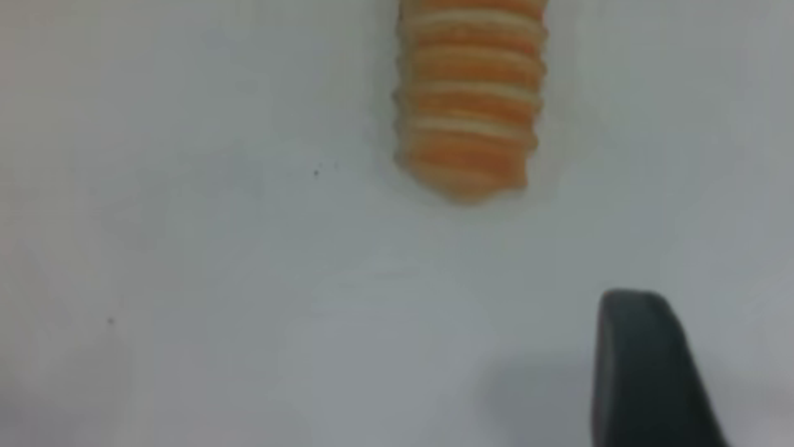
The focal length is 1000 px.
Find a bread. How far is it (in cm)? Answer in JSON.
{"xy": [467, 32], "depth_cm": 40.5}
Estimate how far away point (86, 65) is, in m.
0.443
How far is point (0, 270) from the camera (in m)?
0.421
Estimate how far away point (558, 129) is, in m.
0.436
